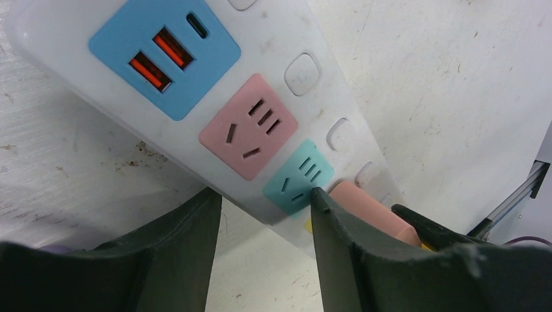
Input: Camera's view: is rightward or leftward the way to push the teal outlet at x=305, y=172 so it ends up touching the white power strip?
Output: Leftward
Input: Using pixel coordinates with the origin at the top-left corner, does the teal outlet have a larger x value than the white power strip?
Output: Yes
